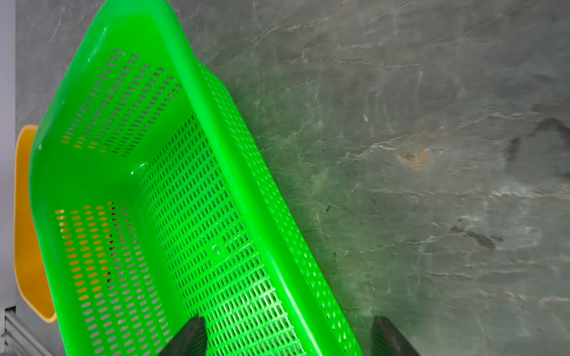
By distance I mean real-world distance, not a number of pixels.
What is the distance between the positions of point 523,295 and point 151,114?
1.121 feet

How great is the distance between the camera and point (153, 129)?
296mm

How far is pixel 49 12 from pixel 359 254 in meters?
0.647

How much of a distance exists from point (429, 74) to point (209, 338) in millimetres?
313

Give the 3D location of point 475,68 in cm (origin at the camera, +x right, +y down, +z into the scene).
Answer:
(12.5, -6.7, 17.0)

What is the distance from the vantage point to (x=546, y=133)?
0.153 metres

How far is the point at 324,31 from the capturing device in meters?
0.220

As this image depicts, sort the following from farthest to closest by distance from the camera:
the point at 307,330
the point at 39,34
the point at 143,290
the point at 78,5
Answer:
1. the point at 39,34
2. the point at 78,5
3. the point at 143,290
4. the point at 307,330

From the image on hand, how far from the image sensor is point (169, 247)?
31.0 cm

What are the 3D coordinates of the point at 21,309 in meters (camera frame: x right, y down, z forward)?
(-0.579, 0.271, 0.566)

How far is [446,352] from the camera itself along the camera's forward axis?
178 millimetres

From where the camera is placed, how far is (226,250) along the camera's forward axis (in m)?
0.266

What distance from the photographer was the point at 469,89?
0.563ft

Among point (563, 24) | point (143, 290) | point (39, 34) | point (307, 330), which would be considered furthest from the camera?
point (39, 34)

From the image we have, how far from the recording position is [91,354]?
0.245m

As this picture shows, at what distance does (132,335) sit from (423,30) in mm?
374

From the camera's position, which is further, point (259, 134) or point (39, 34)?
point (39, 34)

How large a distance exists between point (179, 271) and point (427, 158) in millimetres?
281

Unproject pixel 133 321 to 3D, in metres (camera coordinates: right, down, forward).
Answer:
(-0.164, 0.146, 0.278)

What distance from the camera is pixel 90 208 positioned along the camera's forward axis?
305 millimetres

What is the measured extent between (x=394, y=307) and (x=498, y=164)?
0.117m

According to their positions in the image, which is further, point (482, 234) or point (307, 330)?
point (482, 234)

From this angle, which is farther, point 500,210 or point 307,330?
point 500,210
